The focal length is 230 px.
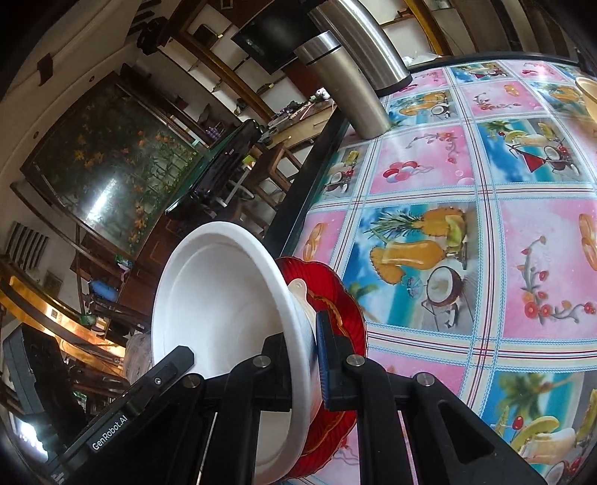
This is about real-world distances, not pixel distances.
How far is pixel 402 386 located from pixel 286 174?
6.965 ft

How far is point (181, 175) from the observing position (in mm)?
2599

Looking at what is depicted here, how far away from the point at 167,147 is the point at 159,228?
1117 mm

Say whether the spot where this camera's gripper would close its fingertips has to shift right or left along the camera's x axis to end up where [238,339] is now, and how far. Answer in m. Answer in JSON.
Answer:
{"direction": "left", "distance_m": 0.049}

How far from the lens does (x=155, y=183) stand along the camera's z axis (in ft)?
7.627

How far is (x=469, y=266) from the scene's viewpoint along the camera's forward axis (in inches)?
5.69

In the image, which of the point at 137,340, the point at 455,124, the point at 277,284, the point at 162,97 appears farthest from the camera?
the point at 162,97

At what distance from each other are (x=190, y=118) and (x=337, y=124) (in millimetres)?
3198

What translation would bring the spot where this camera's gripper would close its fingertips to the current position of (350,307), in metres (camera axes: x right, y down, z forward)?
(0.029, -0.002, 0.019)

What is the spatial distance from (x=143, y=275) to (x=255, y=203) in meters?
1.497

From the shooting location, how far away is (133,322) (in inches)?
44.59

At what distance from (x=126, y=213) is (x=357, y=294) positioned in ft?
9.405

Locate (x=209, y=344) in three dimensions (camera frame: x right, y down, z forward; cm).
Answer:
(-7.4, 6.8, 15.8)

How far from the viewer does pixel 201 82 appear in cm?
205.9

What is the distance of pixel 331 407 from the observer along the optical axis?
0.211 ft

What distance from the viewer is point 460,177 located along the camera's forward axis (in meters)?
0.184

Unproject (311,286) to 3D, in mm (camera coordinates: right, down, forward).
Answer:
(6, 25, 187)

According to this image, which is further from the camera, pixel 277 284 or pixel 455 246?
pixel 455 246

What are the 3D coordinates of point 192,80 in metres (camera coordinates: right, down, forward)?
(-1.486, -2.336, 2.120)

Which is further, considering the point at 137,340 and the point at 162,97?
the point at 162,97

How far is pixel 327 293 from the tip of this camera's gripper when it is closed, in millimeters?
50

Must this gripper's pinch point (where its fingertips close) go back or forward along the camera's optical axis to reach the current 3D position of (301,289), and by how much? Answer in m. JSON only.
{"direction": "forward", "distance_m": 0.044}

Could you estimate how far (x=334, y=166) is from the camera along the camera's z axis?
329 mm

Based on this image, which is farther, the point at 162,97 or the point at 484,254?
the point at 162,97

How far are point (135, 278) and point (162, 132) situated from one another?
1923 mm

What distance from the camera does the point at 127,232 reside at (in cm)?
207.6

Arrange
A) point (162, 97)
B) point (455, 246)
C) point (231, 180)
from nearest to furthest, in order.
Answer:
point (455, 246) < point (231, 180) < point (162, 97)
